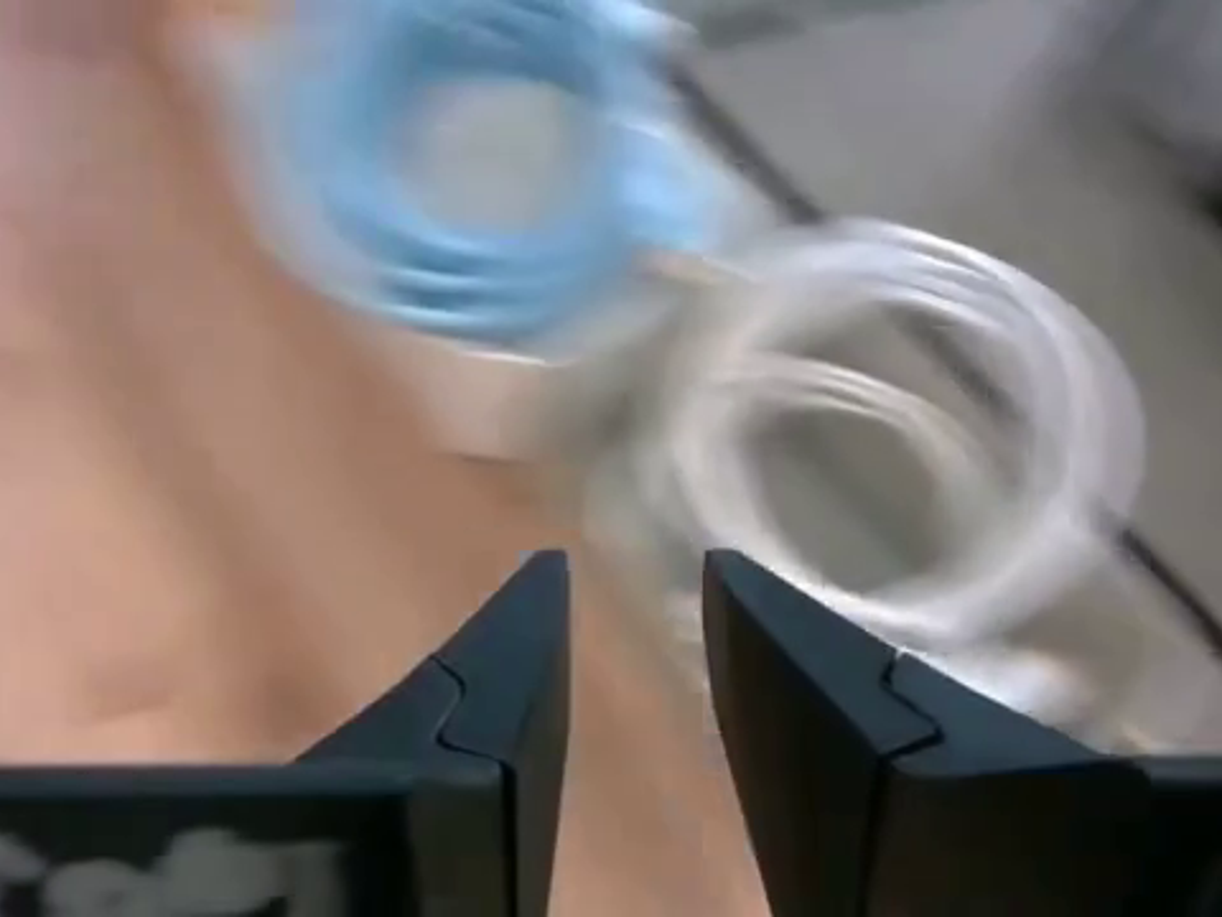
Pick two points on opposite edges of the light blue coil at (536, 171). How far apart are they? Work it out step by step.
Real size ≈ 14.9 cm
Edges: (311, 171), (698, 171)
Size in the image = 698 - 311 = 387 px
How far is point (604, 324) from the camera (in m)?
0.28
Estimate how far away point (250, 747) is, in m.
0.27
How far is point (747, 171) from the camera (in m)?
1.75
